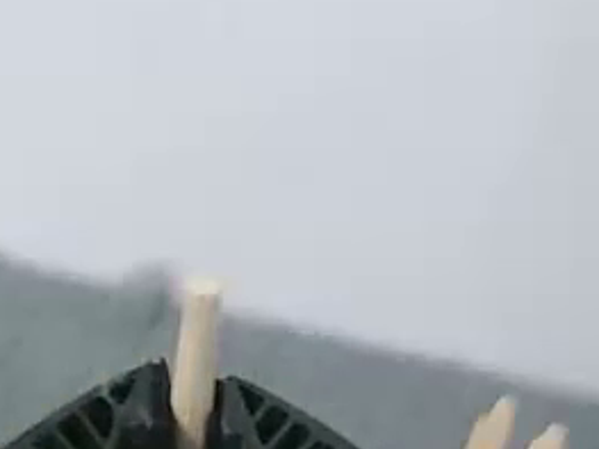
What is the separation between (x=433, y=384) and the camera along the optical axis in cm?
59.4

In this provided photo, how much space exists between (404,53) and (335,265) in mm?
139

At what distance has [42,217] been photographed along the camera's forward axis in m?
0.629

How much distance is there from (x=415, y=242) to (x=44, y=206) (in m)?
0.225

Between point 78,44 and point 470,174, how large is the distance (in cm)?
22.5

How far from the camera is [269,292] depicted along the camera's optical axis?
2.058 ft

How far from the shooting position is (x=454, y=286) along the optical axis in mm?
600

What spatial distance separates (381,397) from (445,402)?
3.5 centimetres

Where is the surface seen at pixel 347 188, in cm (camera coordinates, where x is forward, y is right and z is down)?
(57.9, 2.7, -2.0)

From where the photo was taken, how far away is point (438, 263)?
59.3cm

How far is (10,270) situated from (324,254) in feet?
0.660

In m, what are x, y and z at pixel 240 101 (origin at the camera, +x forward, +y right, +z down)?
(0.562, -0.032, -0.067)

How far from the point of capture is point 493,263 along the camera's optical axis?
58.7 centimetres

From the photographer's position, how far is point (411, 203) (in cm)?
57.7

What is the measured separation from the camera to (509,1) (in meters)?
0.507

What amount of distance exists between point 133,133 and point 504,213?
0.693ft

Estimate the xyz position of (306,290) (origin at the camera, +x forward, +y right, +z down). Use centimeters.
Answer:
(62.1, 0.4, 3.9)

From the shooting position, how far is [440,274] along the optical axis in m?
0.597
